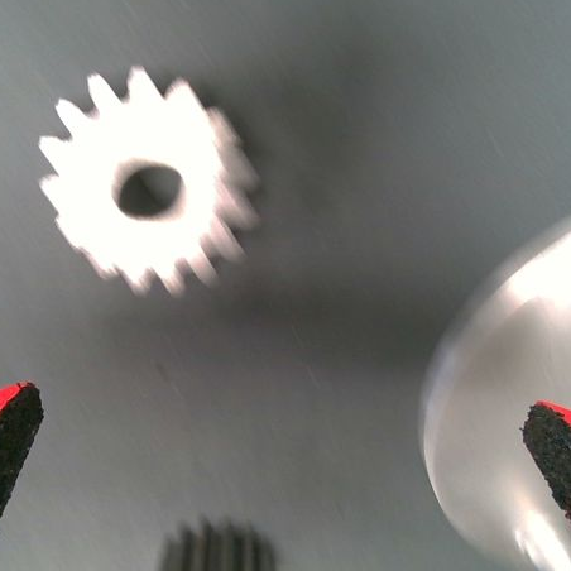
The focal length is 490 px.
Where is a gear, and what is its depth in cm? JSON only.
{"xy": [137, 133], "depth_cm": 11.1}
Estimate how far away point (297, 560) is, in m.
0.179
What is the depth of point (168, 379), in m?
0.147
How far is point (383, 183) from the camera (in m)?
0.122
